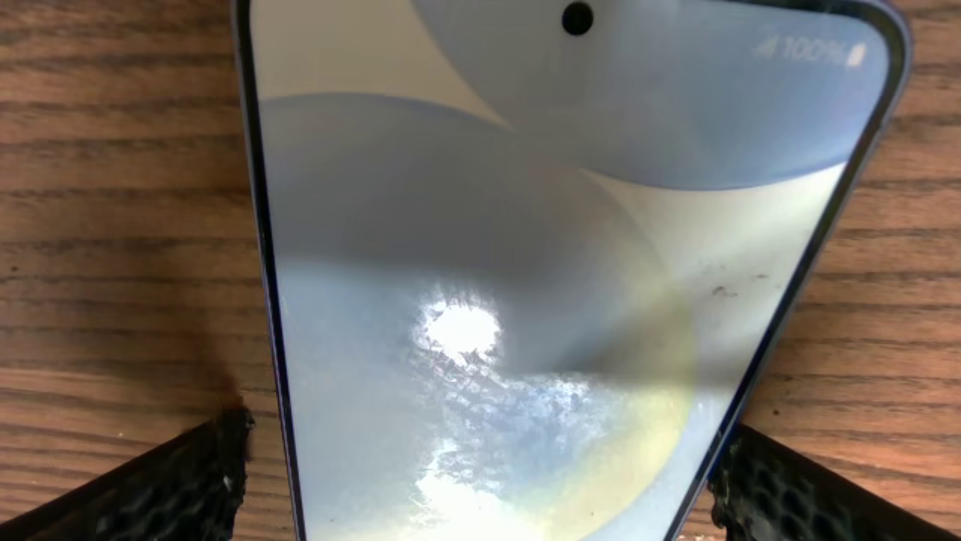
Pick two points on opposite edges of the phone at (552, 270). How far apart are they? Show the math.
Actual size ~ 7.8 cm
Edges: (263, 270), (808, 270)
Apparent size = 808 - 263 = 545 px
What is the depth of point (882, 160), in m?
0.067
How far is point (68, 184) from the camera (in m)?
0.071
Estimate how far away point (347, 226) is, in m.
0.067
